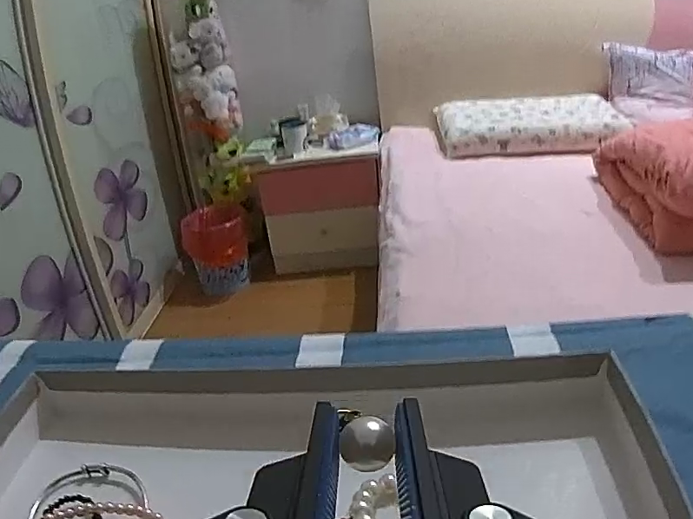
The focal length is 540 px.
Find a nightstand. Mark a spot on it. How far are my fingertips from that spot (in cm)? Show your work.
Where the fingertips would meet: pixel (372, 431), depth ≈ 12.9 cm
Nightstand: pixel (317, 195), depth ≈ 188.3 cm
Forward = object depth − fingertip depth = 188.3 − 12.9 = 175.4 cm
Right of the fingertips ≈ -18.2 cm
Down from the fingertips ≈ -34.7 cm
Total distance = √(forward² + right² + down²) = √(175.4² + (-18.2)² + (-34.7)²) = 179.7 cm
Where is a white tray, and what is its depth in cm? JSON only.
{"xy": [564, 446], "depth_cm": 23.2}
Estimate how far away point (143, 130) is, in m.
1.842
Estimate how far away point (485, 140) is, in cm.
161.8
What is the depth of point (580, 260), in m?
1.023
